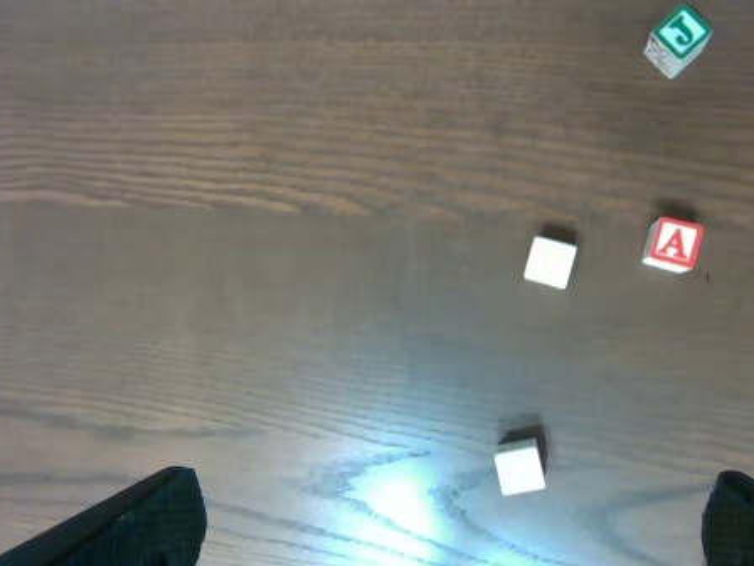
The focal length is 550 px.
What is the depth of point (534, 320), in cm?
41.3
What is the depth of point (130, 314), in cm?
46.7
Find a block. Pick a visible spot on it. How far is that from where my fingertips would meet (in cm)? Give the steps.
Where the fingertips would meet: at (442, 497), depth ≈ 9.5 cm
Block: at (674, 236), depth ≈ 37.0 cm
Forward = object depth - fingertip depth = 37.0 - 9.5 = 27.5 cm
Right of the fingertips ≈ 15.4 cm
Down from the fingertips ≈ -7.9 cm
Straight-line distance = sqrt(forward^2 + right^2 + down^2) = sqrt(27.5^2 + 15.4^2 + (-7.9)^2) = 32.5 cm
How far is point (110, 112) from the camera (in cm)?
47.7
